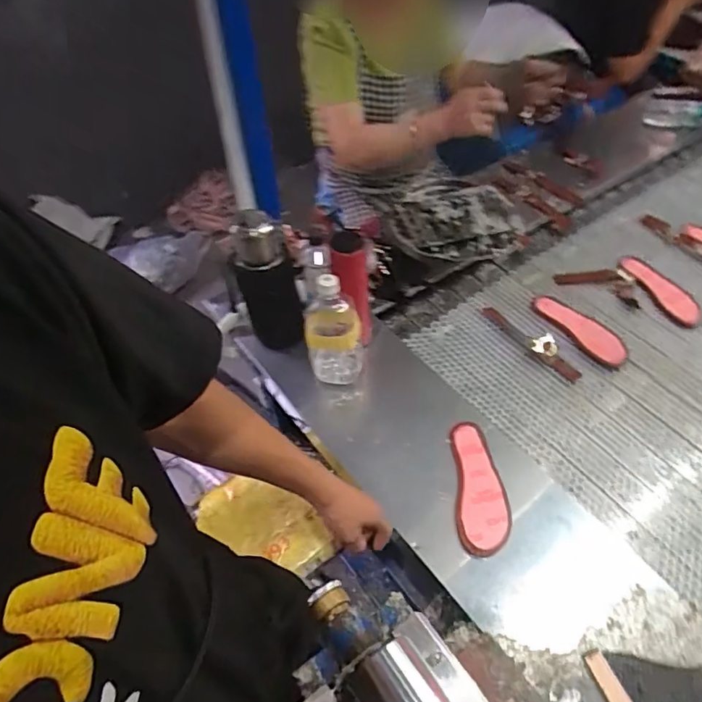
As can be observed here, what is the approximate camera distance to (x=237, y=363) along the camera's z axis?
1046 millimetres

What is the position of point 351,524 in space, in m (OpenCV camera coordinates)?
(0.001, 0.212, 0.634)

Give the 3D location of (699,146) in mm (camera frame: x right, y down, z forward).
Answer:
(985, -574, 1483)

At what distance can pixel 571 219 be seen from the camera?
1282 mm

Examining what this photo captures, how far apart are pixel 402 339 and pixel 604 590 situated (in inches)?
22.43

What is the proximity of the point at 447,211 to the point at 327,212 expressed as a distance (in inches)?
18.51

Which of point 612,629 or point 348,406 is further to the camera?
point 348,406

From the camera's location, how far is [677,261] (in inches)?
44.96

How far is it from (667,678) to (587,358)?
560 millimetres

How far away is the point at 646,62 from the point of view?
4.990 ft

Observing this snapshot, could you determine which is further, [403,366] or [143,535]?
[403,366]

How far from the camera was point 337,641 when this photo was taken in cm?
43.4

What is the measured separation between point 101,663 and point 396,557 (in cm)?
74.5

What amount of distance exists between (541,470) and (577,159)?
87.6 cm

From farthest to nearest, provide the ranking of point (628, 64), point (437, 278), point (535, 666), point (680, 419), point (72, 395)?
point (628, 64)
point (437, 278)
point (680, 419)
point (535, 666)
point (72, 395)

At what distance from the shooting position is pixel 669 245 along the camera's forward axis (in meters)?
1.177

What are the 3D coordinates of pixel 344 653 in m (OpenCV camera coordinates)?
(-0.005, 0.253, 0.428)

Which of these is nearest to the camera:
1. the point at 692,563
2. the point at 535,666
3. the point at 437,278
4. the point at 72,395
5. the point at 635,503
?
the point at 72,395

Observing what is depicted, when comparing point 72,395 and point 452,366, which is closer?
point 72,395

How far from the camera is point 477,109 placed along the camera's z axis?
106.0 cm

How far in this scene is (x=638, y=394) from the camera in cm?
95.7

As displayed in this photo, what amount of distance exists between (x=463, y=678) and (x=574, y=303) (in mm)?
892

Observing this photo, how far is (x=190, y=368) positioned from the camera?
38.5cm
